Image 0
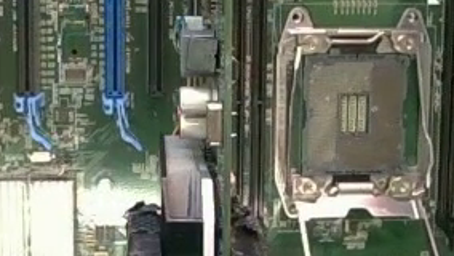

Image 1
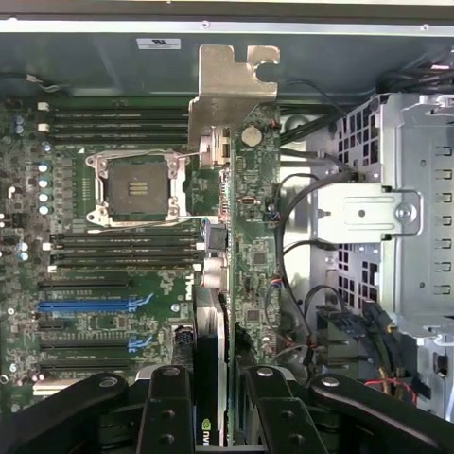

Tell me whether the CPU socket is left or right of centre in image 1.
left
